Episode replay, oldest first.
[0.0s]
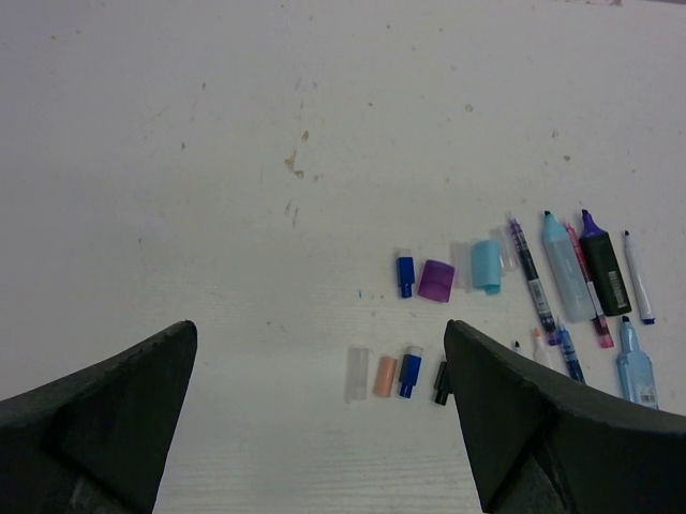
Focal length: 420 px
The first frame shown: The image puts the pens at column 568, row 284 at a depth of 36 cm.
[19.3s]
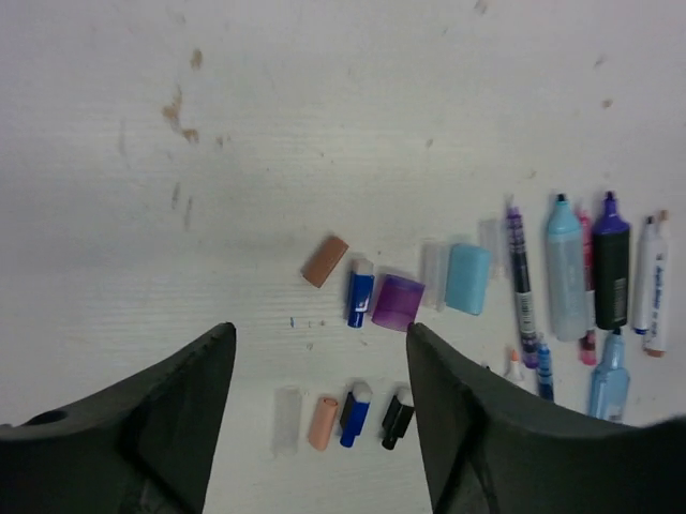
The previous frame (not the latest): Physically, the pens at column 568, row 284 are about 10 cm in length.
